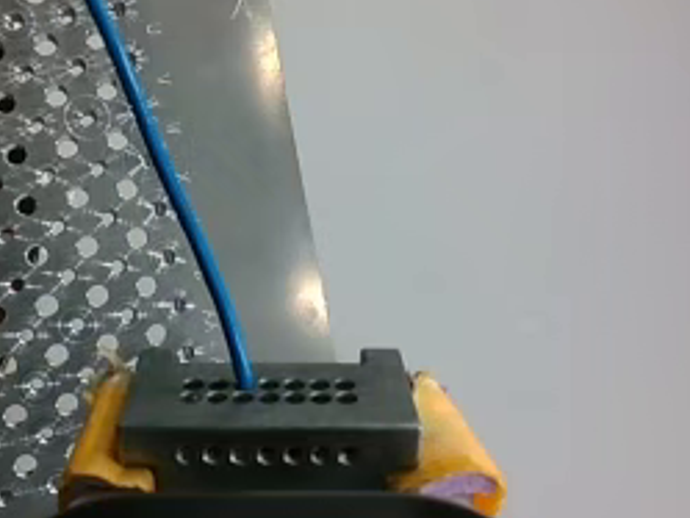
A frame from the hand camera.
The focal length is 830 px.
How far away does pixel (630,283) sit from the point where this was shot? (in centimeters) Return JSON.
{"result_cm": 42.4}
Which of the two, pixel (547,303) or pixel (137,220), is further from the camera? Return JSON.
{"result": "pixel (547,303)"}
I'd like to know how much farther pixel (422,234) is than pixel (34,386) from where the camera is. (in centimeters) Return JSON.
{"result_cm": 7.6}
